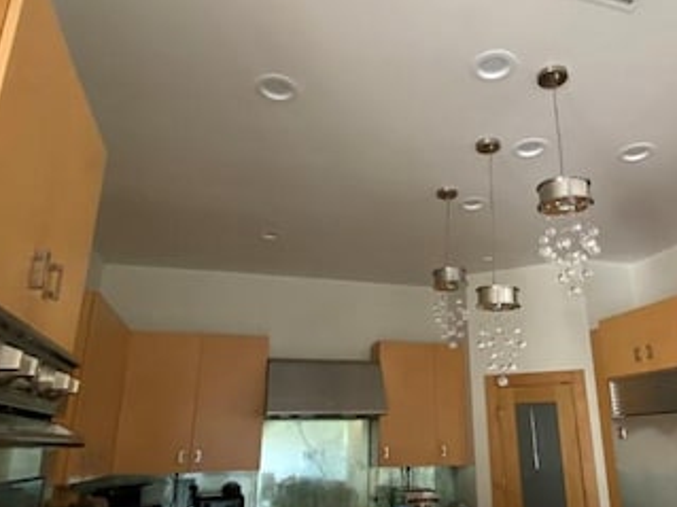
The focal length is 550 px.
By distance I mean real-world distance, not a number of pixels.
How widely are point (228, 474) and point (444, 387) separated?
5.50 feet

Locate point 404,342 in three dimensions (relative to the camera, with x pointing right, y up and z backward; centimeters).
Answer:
(54, -70, -427)

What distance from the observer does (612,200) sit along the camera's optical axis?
296 centimetres

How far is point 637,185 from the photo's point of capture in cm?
277

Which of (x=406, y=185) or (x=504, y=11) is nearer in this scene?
(x=504, y=11)

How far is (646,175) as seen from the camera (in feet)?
8.72

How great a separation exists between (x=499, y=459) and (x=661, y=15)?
3.07 meters

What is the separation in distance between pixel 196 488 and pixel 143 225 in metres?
1.83

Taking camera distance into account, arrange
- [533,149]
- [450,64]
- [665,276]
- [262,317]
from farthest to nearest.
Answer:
1. [262,317]
2. [665,276]
3. [533,149]
4. [450,64]

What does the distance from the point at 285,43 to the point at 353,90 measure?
1.08ft

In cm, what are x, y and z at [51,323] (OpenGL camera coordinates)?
(-62, -16, -132)

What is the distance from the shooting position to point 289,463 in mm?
4088

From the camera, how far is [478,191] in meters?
2.89

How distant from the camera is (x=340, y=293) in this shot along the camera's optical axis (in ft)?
14.9

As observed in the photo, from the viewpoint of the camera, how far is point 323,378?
12.6 feet

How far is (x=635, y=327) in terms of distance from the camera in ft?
10.4

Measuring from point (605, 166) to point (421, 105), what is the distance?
1.07 metres

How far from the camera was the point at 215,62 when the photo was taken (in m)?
2.04

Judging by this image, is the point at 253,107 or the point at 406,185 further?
the point at 406,185

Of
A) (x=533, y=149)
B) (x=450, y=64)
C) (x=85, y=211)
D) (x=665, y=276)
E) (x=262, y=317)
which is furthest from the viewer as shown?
(x=262, y=317)

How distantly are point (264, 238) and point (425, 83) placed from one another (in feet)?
6.22

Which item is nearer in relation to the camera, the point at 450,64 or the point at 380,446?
the point at 450,64

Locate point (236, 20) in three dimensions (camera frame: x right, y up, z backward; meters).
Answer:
(-0.30, 0.74, -1.83)
